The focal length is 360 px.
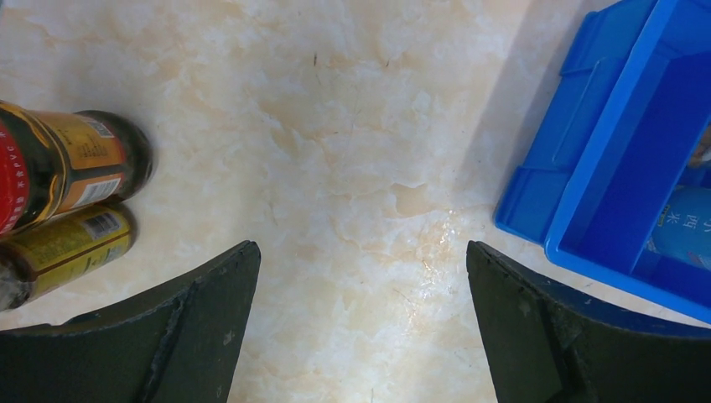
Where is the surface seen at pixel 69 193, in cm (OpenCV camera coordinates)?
(-15.2, -0.4, 18.6)

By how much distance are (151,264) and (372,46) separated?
0.25 m

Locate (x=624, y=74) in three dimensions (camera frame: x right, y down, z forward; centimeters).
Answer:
(16.0, -7.7, 21.8)

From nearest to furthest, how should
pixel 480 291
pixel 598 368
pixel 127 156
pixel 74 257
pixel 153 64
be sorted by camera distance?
pixel 598 368 < pixel 480 291 < pixel 74 257 < pixel 127 156 < pixel 153 64

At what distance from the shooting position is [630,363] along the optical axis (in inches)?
2.33

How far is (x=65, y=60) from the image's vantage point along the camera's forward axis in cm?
25.8

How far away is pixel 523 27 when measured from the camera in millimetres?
289

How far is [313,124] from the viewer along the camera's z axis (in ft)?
0.94

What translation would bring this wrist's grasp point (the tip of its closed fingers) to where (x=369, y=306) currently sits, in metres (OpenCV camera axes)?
(0.007, 0.072, 0.168)

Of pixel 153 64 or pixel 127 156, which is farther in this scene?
pixel 153 64

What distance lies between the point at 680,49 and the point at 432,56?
0.644ft

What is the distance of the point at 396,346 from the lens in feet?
1.07

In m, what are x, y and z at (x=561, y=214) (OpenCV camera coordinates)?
(0.127, 0.008, 0.229)

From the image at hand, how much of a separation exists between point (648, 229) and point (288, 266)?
277 millimetres

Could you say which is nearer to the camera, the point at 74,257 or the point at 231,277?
the point at 231,277

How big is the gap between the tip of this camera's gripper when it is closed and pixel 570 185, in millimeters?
156

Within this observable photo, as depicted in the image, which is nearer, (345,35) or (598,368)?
(598,368)

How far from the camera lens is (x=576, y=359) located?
7.4 centimetres

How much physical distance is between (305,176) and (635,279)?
0.25 m

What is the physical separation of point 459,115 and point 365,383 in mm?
250

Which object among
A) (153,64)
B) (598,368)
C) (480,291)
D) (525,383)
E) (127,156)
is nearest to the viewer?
(598,368)

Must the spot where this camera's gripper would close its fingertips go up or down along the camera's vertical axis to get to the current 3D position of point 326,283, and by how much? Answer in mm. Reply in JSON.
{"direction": "down", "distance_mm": 50}

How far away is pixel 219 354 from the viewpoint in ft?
0.35

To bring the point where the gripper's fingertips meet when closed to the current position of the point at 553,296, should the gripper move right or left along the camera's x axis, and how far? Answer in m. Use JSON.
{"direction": "right", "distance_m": 0.047}

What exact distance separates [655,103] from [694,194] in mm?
85

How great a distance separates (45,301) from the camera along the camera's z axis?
0.29 meters

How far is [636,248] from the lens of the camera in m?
0.27
